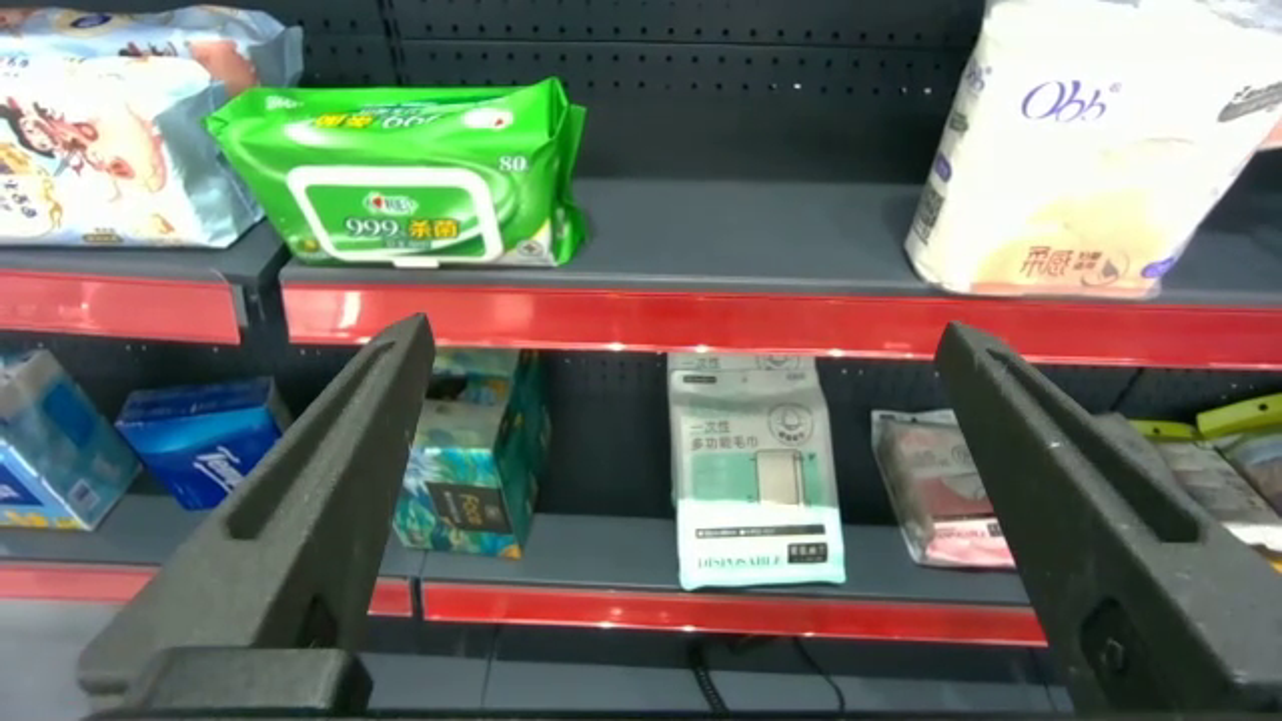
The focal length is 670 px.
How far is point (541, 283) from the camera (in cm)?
41.7
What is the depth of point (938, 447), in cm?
77.7
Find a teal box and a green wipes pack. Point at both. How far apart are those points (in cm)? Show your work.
Teal box: pixel (477, 449), depth ≈ 57.9 cm
Green wipes pack: pixel (403, 177), depth ≈ 36.5 cm
Gap across the image ≈ 17.6 cm
Depth gap = 57.9 - 36.5 = 21.4 cm
Straight-line distance = √(gap across the image² + depth gap²) = √(17.6² + 21.4²) = 27.7 cm
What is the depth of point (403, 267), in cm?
41.9
